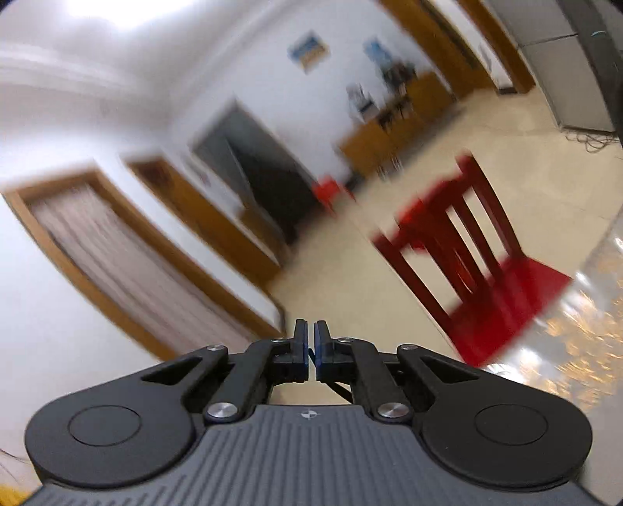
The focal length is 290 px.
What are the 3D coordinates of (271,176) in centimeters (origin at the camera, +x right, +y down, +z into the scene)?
(-50.1, -100.0, 367.7)

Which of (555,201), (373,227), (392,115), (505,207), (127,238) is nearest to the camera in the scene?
(555,201)

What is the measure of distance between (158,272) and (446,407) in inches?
77.81

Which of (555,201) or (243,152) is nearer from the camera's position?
(555,201)

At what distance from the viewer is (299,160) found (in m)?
3.65

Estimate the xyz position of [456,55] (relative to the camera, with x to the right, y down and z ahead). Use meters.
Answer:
(1.769, -2.386, 2.563)

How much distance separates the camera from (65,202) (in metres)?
1.28

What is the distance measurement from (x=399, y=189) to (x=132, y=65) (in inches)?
113.68

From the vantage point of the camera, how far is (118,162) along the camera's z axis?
6.274 ft

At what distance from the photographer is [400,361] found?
7.9cm

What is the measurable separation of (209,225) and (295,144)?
60.68 inches

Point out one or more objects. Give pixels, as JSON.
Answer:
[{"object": "thin black lace", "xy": [337, 387]}]

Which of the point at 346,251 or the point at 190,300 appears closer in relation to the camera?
the point at 190,300

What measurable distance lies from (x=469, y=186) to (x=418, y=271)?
106.2 cm

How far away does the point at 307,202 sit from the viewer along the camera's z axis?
3825 millimetres

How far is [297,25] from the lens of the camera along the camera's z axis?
2.93 m

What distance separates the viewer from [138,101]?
2390mm

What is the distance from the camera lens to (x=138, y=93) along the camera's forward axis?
7.563 feet
